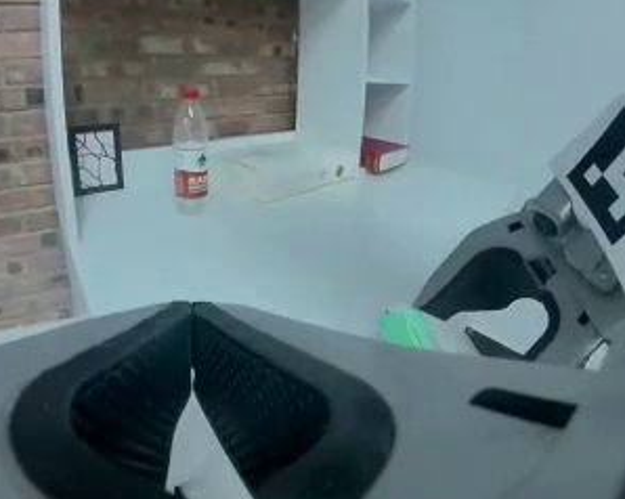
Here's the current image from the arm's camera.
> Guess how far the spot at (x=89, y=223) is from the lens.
Close to 45.8 centimetres.
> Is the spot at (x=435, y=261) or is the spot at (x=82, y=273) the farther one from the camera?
The spot at (x=435, y=261).
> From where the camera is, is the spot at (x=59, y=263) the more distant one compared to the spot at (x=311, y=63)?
no
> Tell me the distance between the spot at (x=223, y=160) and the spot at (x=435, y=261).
Estimated: 46.9 centimetres.
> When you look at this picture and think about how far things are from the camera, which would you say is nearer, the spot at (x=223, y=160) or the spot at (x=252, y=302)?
the spot at (x=252, y=302)
